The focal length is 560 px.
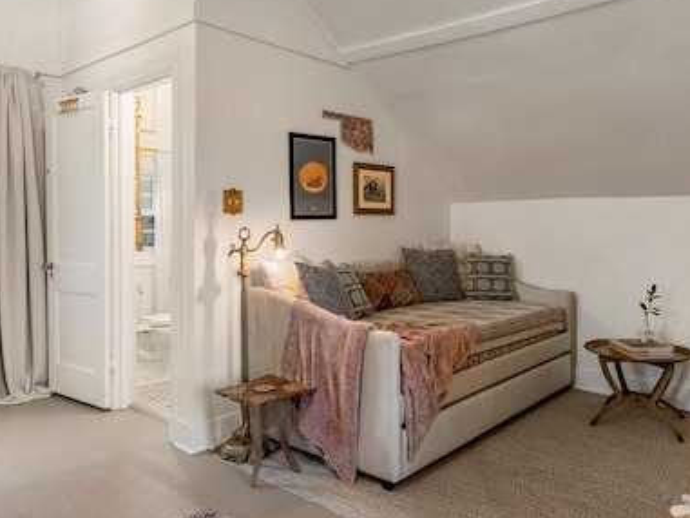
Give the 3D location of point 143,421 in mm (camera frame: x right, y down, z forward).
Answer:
(-1268, 1023, 3815)

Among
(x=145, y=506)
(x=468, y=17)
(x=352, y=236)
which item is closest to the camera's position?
(x=145, y=506)

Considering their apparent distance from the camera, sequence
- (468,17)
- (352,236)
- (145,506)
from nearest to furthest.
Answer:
(145,506) < (468,17) < (352,236)

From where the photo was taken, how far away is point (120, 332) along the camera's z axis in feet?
12.9

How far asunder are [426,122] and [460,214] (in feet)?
3.52

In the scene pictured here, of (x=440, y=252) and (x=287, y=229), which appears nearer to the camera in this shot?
(x=287, y=229)

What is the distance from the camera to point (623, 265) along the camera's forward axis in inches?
156

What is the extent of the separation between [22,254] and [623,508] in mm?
4072

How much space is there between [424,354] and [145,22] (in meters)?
2.64

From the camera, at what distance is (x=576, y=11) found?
2.89 meters

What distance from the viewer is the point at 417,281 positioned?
4.29 meters

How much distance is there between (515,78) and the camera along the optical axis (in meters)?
3.50

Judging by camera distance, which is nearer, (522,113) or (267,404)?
(267,404)

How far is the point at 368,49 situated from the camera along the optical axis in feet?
12.5

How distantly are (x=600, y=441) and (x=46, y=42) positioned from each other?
15.3ft

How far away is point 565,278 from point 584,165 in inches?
36.9

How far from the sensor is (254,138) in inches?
136

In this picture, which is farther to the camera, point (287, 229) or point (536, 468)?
point (287, 229)

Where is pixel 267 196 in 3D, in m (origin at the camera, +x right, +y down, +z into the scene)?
(-0.48, -0.40, 3.55)

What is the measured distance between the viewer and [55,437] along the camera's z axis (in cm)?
355

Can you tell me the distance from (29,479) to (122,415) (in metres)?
0.93

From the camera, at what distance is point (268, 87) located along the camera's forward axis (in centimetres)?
353

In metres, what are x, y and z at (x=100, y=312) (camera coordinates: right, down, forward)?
(-1.60, 0.34, 3.92)
